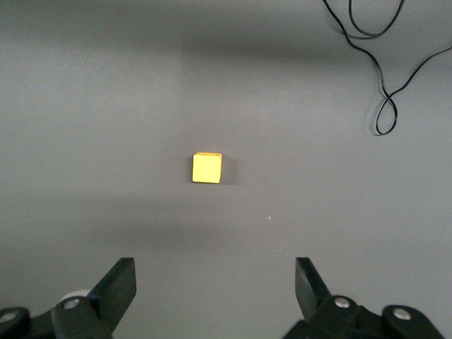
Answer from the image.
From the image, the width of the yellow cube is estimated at 1.9 inches.
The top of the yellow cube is 1.9 inches above the table.
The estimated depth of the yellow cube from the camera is 19.7 inches.
